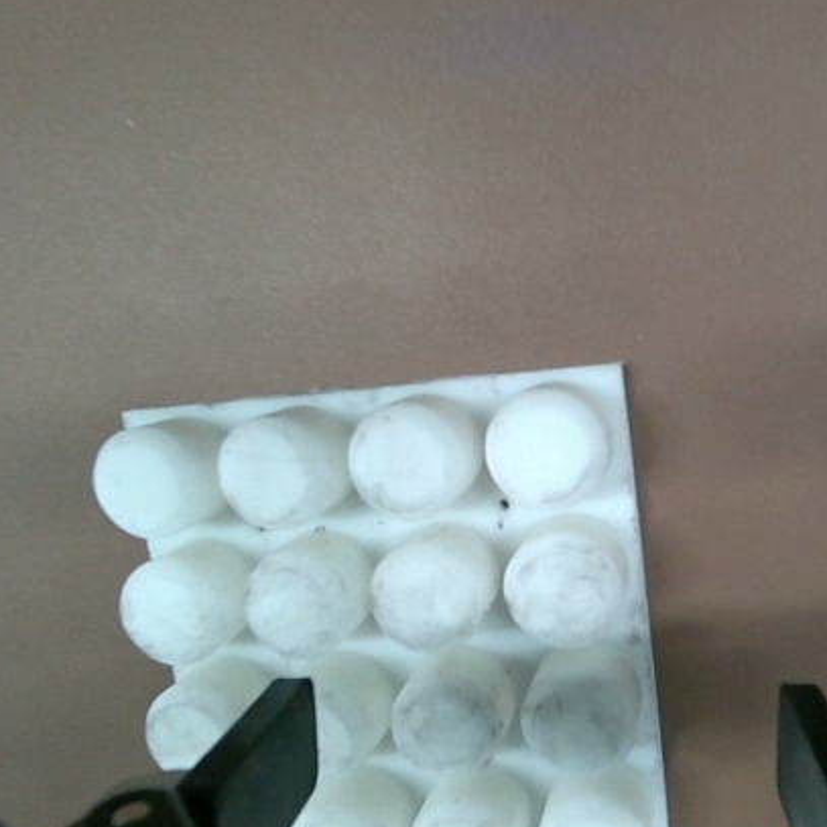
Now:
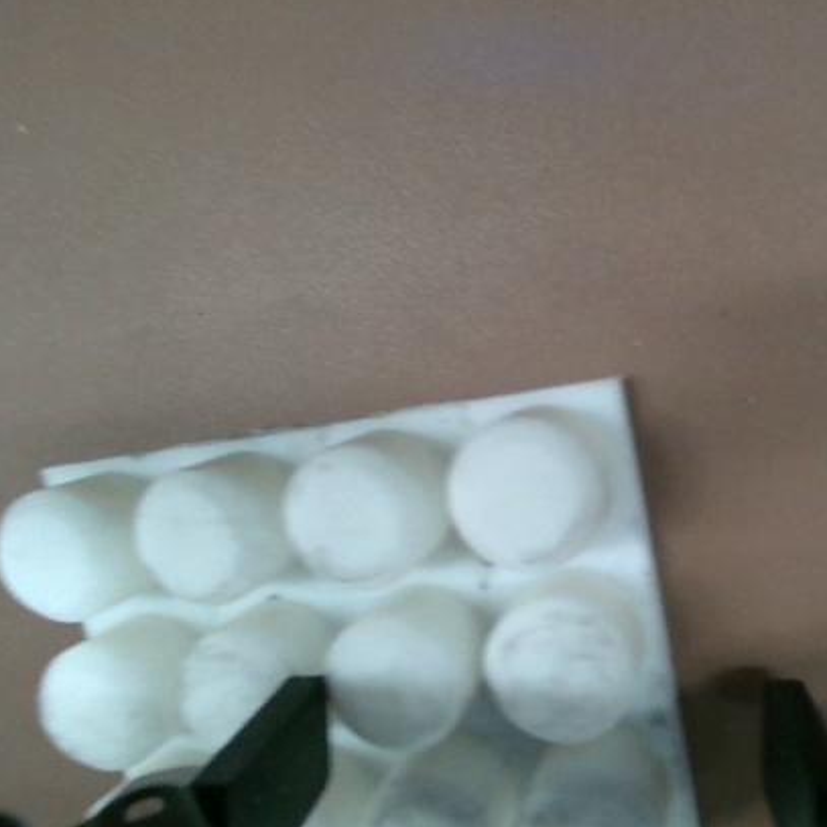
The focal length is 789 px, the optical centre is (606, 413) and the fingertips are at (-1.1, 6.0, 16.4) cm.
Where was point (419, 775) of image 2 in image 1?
[443, 673]
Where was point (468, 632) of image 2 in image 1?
[488, 561]
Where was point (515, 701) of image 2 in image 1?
[528, 612]
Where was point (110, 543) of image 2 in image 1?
[195, 474]
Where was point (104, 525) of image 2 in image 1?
[191, 459]
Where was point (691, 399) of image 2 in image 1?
[678, 385]
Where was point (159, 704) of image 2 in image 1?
[225, 610]
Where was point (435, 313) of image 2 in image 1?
[475, 302]
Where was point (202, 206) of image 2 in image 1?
[280, 197]
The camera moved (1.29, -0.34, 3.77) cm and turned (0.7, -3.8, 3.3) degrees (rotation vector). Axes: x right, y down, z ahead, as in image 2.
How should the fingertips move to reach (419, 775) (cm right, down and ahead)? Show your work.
Match in image 1: (443, 673)
Lens distortion: small
With the camera's turn undone = (443, 673) rotated by (-0.7, 3.8, -3.3) degrees = (512, 688)
Shift in x = 512 - 419 = 93 px
Pixels from centre = 512 - 606 = -94 px
Depth = (focal length · move right - pixels from centre · move ahead) / shift = (789 · 1.29 - (-94) · 3.77) / 93 = (1017.81 - (-354.38)) / 93 = 1372.19 / 93 = 14.8 cm
Right of the camera = (x - centre x) · depth / focal length = (419 - 606) · 14.8 / 789 = -3.5 cm
Down from the camera = (y - centre y) · depth / focal length = (775 - 413) · 14.8 / 789 = 6.8 cm
From the fingertips = (right, down, depth) - fingertips = (-3.5, 6.8, 14.8) - (-1.1, 6.0, 16.4) = (-2.4, 0.8, -1.6) cm
Would the fingertips close on that exact spot? maybe
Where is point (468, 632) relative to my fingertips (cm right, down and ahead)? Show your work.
Match in image 1: (488, 561)
Lens distortion: small
With the camera's turn undone = (488, 561) rotated by (-0.7, 3.8, -3.3) degrees = (550, 575)
Shift in x = 550 - 468 = 82 px
Pixels from centre = 550 - 606 = -56 px
Depth = (focal length · move right - pixels from centre · move ahead) / shift = (789 · 1.29 - (-56) · 3.77) / 82 = (1017.81 - (-211.12)) / 82 = 1228.93 / 82 = 15.0 cm
Right of the camera = (x - centre x) · depth / focal length = (468 - 606) · 15.0 / 789 = -2.6 cm
Down from the camera = (y - centre y) · depth / focal length = (632 - 413) · 15.0 / 789 = 4.2 cm
From the fingertips = (right, down, depth) - fingertips = (-2.6, 4.2, 15.0) - (-1.1, 6.0, 16.4) = (-1.5, -1.8, -1.4) cm
Would the fingertips close on that exact spot? no
